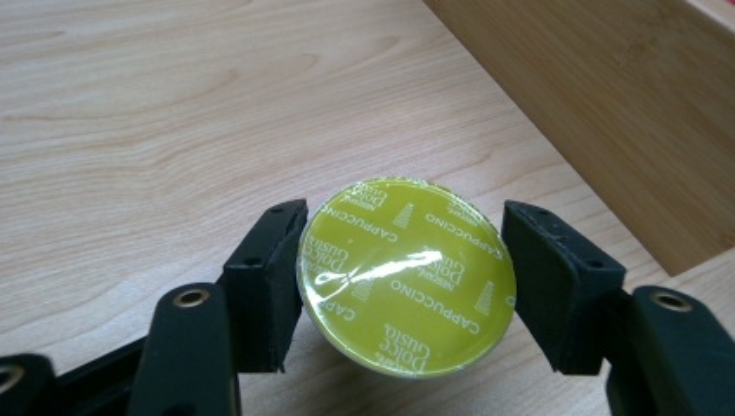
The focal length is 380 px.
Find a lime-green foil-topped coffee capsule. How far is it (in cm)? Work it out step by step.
Pixel: (406, 279)
Edge pixels: (329, 201), (482, 354)
Size in the image = √((482 − 329)² + (354 − 201)²) = 216 px
Actual size ≈ 4.5 cm
Distance from the camera = focal length × actual size / size in the image = 380 × 4.5 / 216 = 7.9 cm
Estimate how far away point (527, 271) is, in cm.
8.2
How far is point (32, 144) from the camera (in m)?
0.156
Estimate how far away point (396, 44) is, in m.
0.214
